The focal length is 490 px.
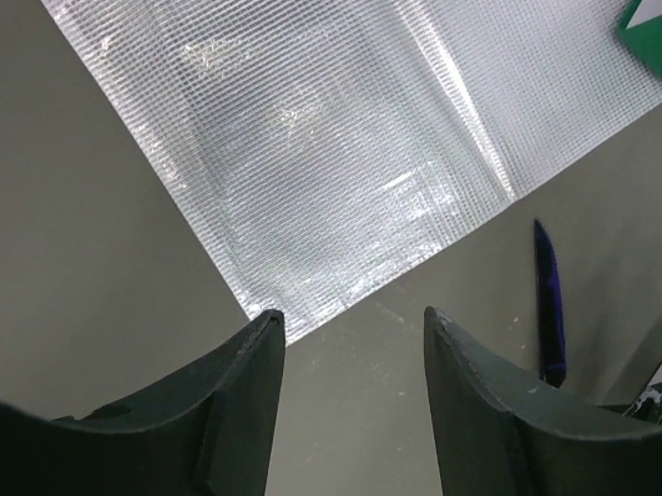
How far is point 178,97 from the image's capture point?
0.866 feet

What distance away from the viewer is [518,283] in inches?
12.76

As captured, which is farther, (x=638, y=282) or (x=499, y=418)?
(x=638, y=282)

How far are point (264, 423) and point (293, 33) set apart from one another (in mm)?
221

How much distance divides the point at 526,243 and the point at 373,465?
0.181 metres

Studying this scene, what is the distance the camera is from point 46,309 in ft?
0.880

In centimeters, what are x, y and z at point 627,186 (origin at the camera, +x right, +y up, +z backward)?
(20.6, 4.3, -32.9)

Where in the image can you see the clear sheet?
(343, 120)

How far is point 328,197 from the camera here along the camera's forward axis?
11.36 inches

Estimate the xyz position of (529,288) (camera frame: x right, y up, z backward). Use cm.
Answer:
(13.5, -2.8, -32.6)

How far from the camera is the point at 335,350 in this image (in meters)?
0.305

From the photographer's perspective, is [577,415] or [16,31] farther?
[16,31]

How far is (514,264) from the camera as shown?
321 mm

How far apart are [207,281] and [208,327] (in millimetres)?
28

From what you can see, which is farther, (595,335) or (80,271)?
(595,335)

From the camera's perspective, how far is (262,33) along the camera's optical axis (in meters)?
0.267

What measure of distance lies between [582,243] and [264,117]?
0.229 meters

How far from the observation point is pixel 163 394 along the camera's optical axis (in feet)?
0.274
